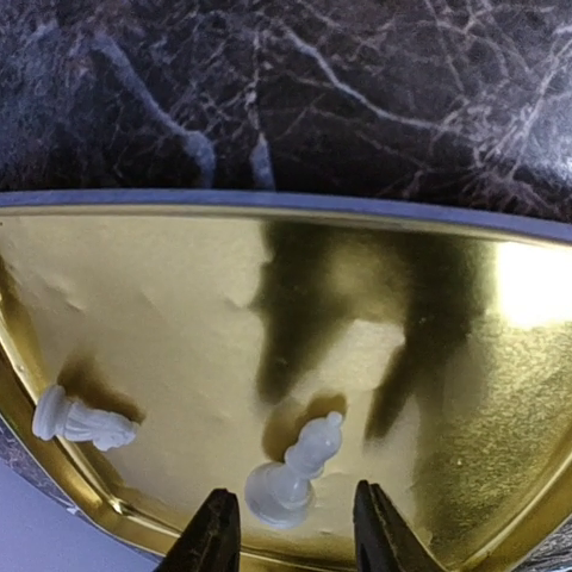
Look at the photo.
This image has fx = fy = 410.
Operator: Before grasping the gold tray at (513,395), should you move the gripper right?
Robot: yes
Operator: Along the gripper frame's vertical axis, how far is the bishop at (296,471) from where the gripper points in millimetres?
Robot: up: 7
Operator: Say whether I should move up or down, in my camera's view, to point at the gold tray at (513,395).
Robot: up
Operator: Tell me the along-axis distance from the gripper's tips to the bishop at (296,471). (in millimetres) Digits only.
Robot: 6
